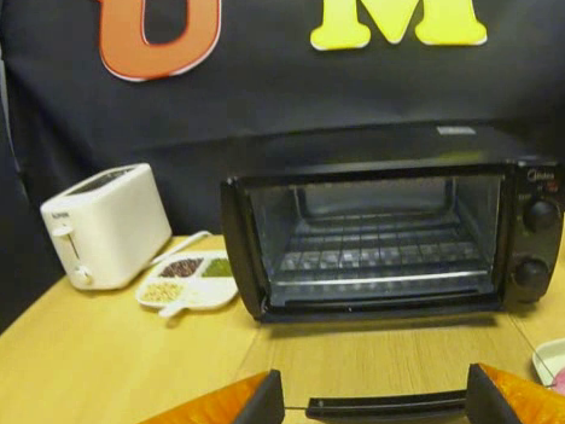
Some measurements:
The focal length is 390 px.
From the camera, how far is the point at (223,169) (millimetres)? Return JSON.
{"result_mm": 719}
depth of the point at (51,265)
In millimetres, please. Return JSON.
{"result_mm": 778}
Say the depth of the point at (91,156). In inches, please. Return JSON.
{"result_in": 29.1}
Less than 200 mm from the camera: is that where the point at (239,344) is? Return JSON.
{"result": false}
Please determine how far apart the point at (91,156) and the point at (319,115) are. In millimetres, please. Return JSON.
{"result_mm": 482}
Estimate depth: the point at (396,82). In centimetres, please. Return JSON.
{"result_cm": 63.6}
